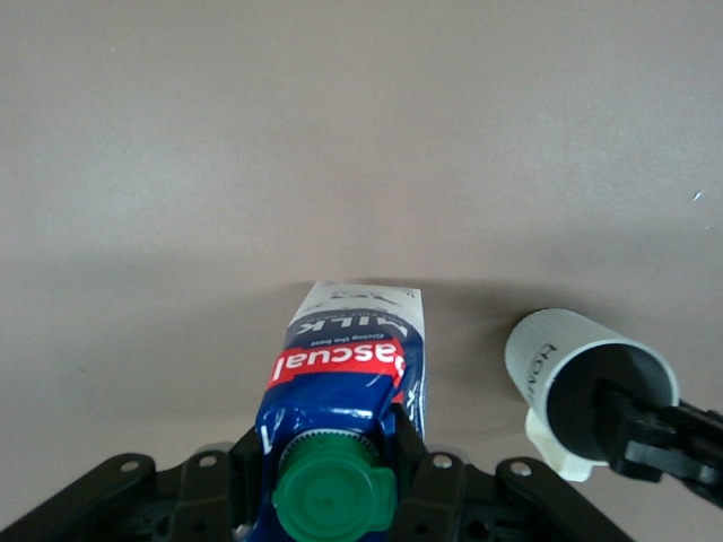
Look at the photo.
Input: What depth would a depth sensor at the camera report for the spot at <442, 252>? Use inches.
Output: 13.8 inches
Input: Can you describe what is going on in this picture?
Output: A black gripper is closed around a blue and white milk carton with a green cap, above a plain greyish surface. To the right, a white mug with a dark inside is tilted, with another black gripper or tool reaching into its opening.
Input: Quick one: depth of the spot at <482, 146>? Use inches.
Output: 13.3 inches
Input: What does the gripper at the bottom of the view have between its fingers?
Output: It is holding a milk carton with a green cap.
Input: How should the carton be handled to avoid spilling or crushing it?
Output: Hold it gently but firmly by its sides, and keep it upright with the cap closed.
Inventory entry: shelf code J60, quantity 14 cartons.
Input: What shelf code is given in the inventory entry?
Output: Shelf code J60
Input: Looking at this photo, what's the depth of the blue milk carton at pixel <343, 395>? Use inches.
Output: 5.4 inches
